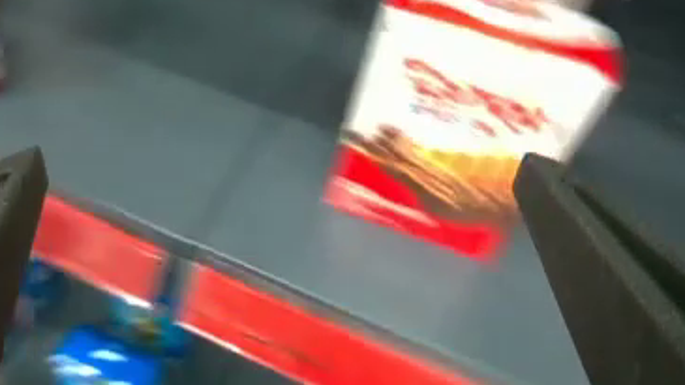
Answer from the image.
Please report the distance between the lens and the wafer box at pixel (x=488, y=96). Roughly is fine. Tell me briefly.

About 30 centimeters from the camera.

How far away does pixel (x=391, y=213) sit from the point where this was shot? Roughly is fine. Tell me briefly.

Roughly 37 centimeters from the viewpoint.

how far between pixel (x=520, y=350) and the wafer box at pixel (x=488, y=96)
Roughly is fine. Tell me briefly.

~14 centimeters

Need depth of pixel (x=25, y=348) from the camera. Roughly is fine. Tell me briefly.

That's 63 centimeters.

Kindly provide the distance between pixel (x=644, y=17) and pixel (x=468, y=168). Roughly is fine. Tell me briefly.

The distance is about 24 centimeters.

